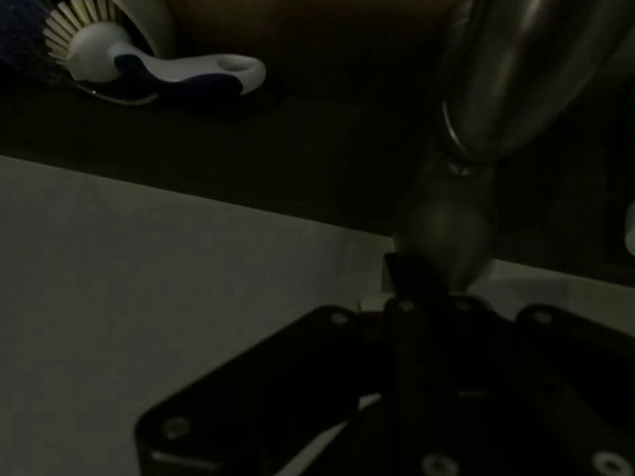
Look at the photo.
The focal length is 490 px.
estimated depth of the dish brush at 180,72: 349 millimetres
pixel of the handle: 450,227
